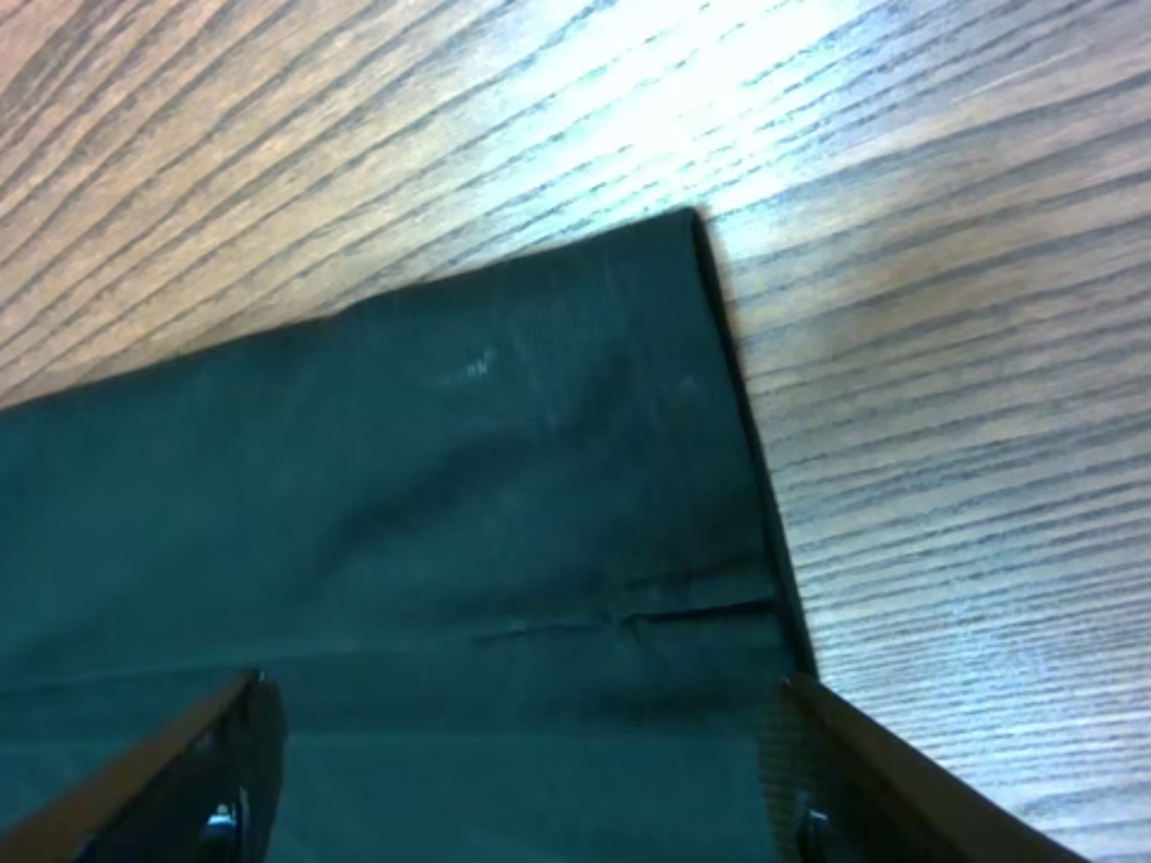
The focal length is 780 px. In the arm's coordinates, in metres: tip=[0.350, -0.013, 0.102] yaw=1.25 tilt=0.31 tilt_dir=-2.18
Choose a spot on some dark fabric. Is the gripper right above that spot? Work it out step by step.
Dark fabric: pixel (416, 504)
Where the gripper would land: (649, 432)
Offset right in the image ≈ -0.064 m
Offset up in the image ≈ -0.030 m
Image right, in the arm's axes = (cos(yaw), sin(yaw)) = (cos(1.25), sin(1.25)) = (0.315, 0.949)
Image up, in the arm's axes = (-sin(yaw), cos(yaw)) = (-0.949, 0.315)
Move = offset right × image right + offset up × image up = -0.064 × (0.315, 0.949) + (-0.030) × (-0.949, 0.315) = (0.008, -0.070) m
New position = tip + move = (0.350, -0.013) + (0.008, -0.070) = (0.358, -0.083) m
Distance to move = √(0.008² + (-0.070)²) = 0.070 m
Lined up (within 0.02 m)? 0.070 ≥ 0.02, so no
